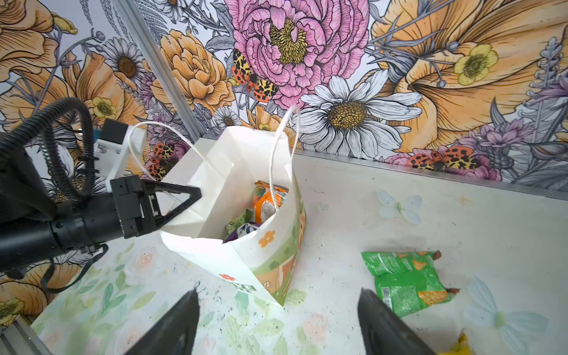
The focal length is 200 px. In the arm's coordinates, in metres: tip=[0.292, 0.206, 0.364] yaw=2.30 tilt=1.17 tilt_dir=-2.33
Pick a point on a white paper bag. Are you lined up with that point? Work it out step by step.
White paper bag: pixel (245, 261)
Going straight down, the gripper lands at: (313, 347)
Offset right in the picture: about -0.066 m
Offset up in the picture: about 0.073 m
Picture right, in the arm's axes = (cos(yaw), sin(yaw)) = (cos(2.30), sin(2.30)) = (-0.666, 0.746)
Picture up, in the arm's axes = (-sin(yaw), cos(yaw)) = (-0.746, -0.666)
Move = offset right * picture right + offset up * picture up = -0.066 * (-0.666, 0.746) + 0.073 * (-0.746, -0.666) = (-0.011, -0.098) m
Target = tip + move = (0.292, 0.206) + (-0.011, -0.098) = (0.281, 0.108) m
Length of the move = sqrt((-0.011)^2 + (-0.098)^2) = 0.099 m
Lined up (within 0.02 m)? 0.099 >= 0.02, so no
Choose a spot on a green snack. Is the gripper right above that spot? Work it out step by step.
Green snack: pixel (405, 282)
Going straight down, the gripper lands at: (313, 347)
Offset right in the picture: about 0.177 m
Offset up in the picture: about 0.081 m
Picture right, in the arm's axes = (cos(yaw), sin(yaw)) = (cos(2.30), sin(2.30)) = (-0.666, 0.746)
Picture up, in the arm's axes = (-sin(yaw), cos(yaw)) = (-0.746, -0.666)
Move = offset right * picture right + offset up * picture up = 0.177 * (-0.666, 0.746) + 0.081 * (-0.746, -0.666) = (-0.178, 0.078) m
Target = tip + move = (0.292, 0.206) + (-0.178, 0.078) = (0.114, 0.284) m
Length of the move = sqrt((-0.178)^2 + 0.078^2) = 0.194 m
Lined up (within 0.02 m)? 0.194 >= 0.02, so no
